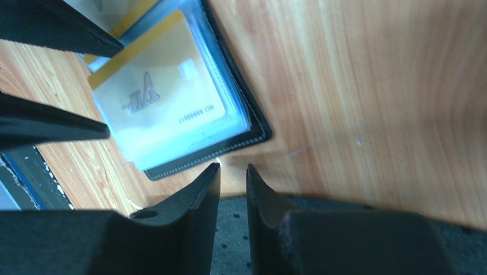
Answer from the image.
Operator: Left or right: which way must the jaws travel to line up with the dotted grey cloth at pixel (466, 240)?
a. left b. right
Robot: b.
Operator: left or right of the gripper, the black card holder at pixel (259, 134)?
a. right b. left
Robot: a.
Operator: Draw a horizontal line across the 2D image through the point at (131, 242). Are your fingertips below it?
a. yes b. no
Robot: b.
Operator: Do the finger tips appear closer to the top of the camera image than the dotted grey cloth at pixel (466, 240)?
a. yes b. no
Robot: a.
